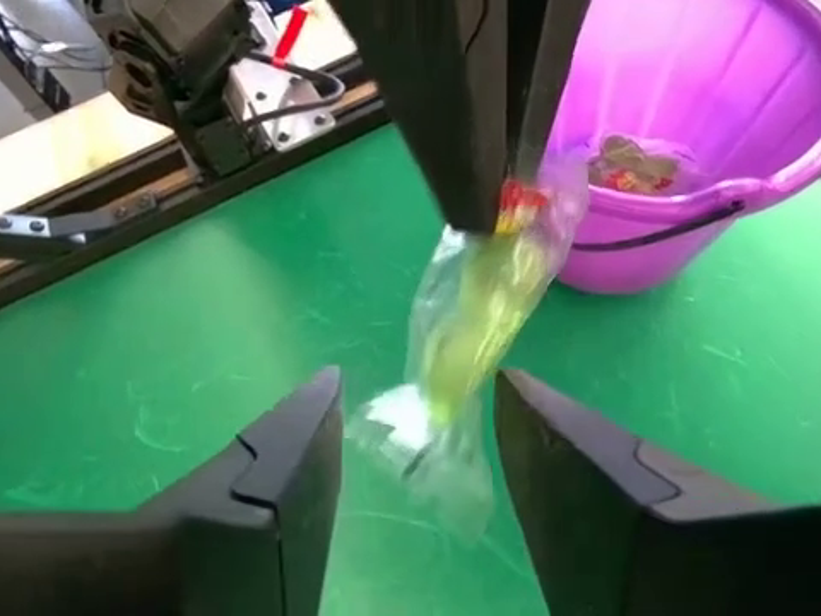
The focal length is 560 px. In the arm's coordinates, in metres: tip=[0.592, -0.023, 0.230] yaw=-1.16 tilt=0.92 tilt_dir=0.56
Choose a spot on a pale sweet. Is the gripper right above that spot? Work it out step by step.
Pale sweet: at (478, 325)
Going straight down, the gripper lands at: (482, 550)
Error right in the picture: about 0.010 m
Error up in the picture: about 0.014 m
Picture right, in the arm's axes = (cos(yaw), sin(yaw)) = (cos(-1.16), sin(-1.16)) = (0.399, -0.917)
Picture up, in the arm's axes = (-sin(yaw), cos(yaw)) = (0.917, 0.399)
Move = error right * picture right + error up * picture up = 0.010 * (0.399, -0.917) + 0.014 * (0.917, 0.399) = (0.017, -0.004) m
Goal = tip + move = (0.592, -0.023) + (0.017, -0.004) = (0.609, -0.027) m
Distance to move = sqrt(0.017^2 + (-0.004)^2) = 0.017 m
Lined up (within 0.02 m)? 0.017 < 0.02, so yes
